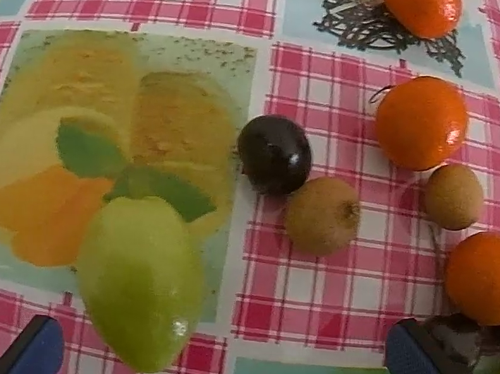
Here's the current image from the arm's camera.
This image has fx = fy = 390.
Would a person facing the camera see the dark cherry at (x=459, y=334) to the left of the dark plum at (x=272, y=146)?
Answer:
yes
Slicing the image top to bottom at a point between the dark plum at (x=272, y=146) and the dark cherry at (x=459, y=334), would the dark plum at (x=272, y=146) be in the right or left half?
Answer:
left
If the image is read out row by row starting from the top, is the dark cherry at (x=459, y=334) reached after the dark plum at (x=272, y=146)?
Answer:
yes
